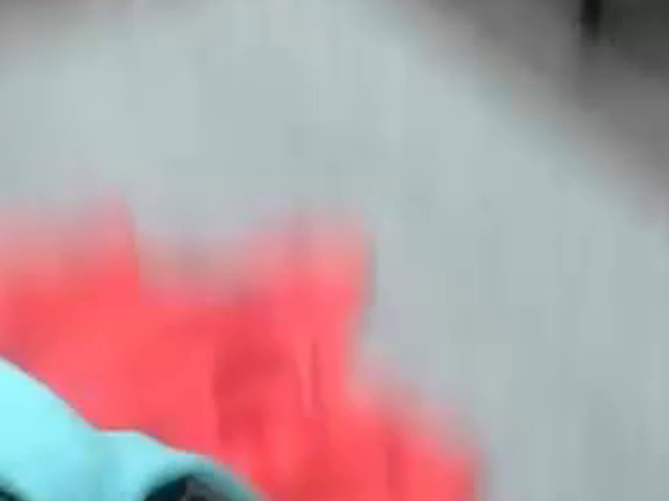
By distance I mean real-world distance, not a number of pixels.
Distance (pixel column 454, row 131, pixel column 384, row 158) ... 5.0 cm
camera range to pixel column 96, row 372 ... 48.6 cm
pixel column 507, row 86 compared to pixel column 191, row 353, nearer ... pixel column 191, row 353
